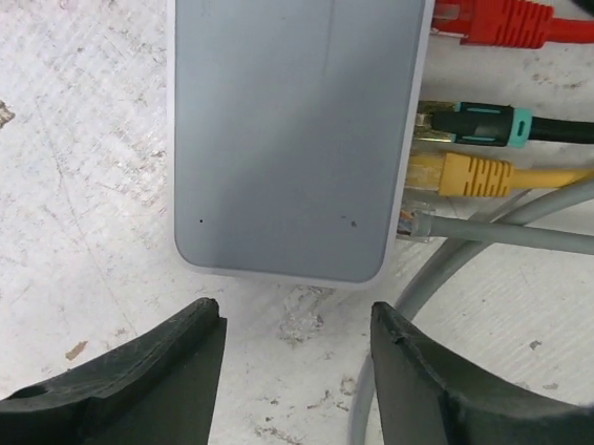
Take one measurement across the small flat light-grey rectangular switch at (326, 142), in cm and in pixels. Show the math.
True size: about 6.8 cm
Endpoints: (171, 139), (411, 144)
Apparent size = sqrt((411 - 171)^2 + (144 - 139)^2) = 240 px
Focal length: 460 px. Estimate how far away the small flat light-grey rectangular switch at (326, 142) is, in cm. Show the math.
Depth = focal length * true size / apparent size = 460 * 6.8 / 240 = 13.0 cm
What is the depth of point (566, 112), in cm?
14.7
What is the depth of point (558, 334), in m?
0.177
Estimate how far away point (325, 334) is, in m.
0.180
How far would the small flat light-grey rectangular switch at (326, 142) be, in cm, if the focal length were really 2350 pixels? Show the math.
Depth = focal length * true size / apparent size = 2350 * 6.8 / 240 = 66.6 cm
